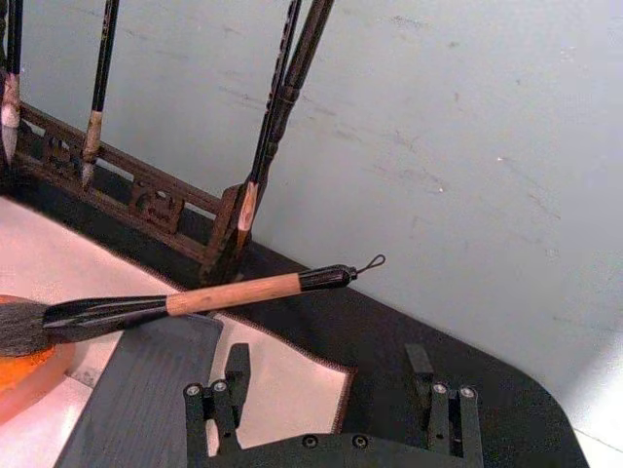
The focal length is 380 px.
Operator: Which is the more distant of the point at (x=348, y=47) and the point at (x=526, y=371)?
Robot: point at (x=526, y=371)
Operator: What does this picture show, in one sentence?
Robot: It shows a robot gripper near a large brush on a dark table, with more brushes hanging from a dark rack behind it.
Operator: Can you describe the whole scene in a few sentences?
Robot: A large brush with a wooden and black handle lies across the items on a dark table, with its dark bristles over an orange object. Behind it, thinner brushes hang from a dark carved rack in front of a pale wall. The black jaws of a gripper reach in from the bottom of the view.
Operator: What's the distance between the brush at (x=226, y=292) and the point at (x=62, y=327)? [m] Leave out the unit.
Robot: 0.104
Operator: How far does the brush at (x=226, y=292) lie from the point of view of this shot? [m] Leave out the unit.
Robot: 0.233
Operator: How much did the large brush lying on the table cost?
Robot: The photo doesn't show what the brush cost, so I can't tell.
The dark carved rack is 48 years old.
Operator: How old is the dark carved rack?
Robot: The rack is 48 years old.
